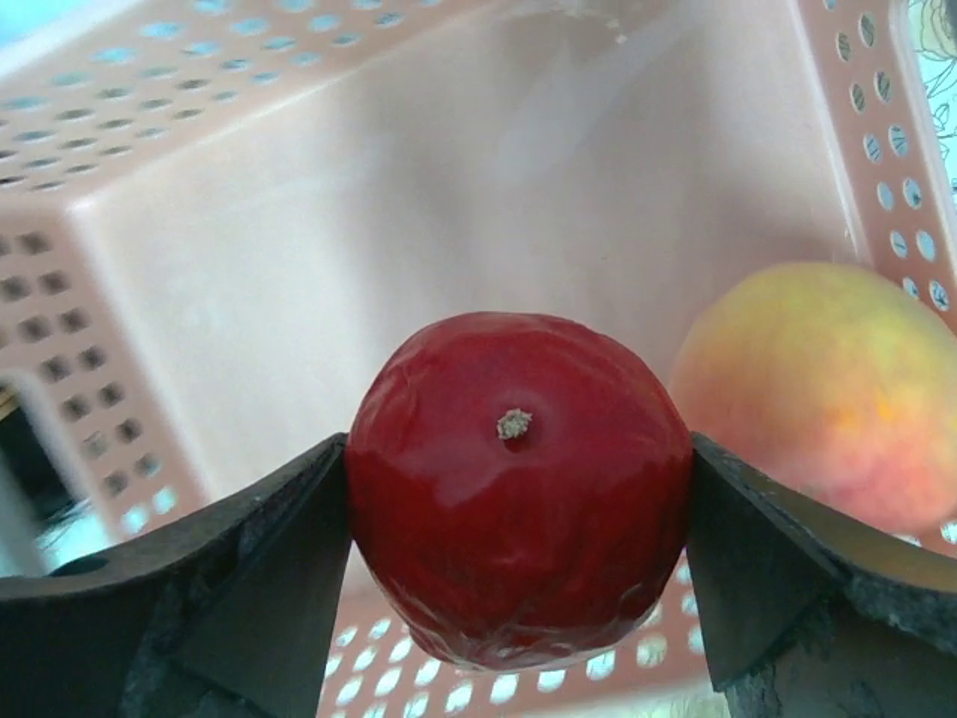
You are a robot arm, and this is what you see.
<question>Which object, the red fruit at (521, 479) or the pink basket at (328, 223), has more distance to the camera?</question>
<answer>pink basket</answer>
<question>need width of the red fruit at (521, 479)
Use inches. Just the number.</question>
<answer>2.5</answer>
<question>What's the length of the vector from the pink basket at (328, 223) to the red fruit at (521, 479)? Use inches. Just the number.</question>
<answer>6.5</answer>
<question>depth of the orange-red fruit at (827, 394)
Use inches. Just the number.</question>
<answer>6.0</answer>
